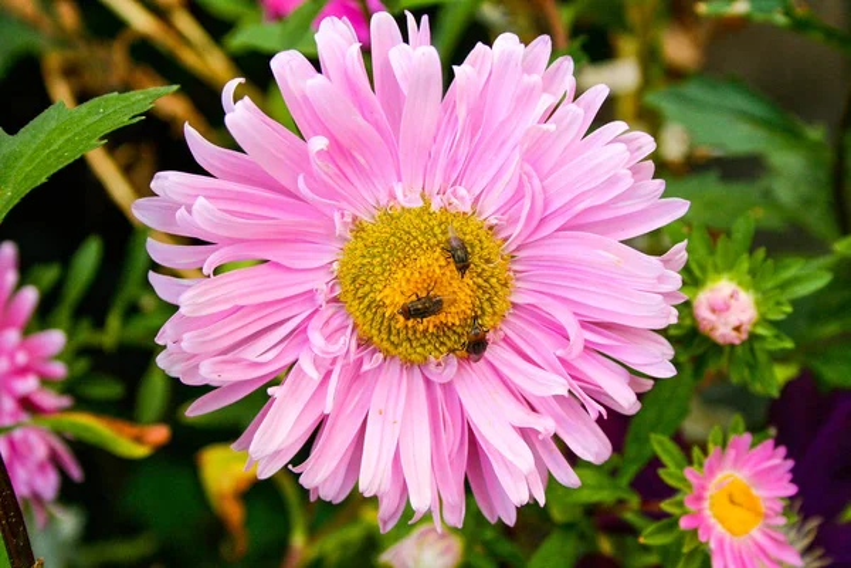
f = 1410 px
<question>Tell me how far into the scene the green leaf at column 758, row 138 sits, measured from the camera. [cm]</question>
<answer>34.0 cm</answer>
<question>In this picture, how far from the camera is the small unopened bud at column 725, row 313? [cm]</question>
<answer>25.4 cm</answer>
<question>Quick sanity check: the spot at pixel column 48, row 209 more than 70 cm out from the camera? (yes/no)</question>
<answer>No</answer>
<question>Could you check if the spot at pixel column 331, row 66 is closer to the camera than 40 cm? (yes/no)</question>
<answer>Yes</answer>
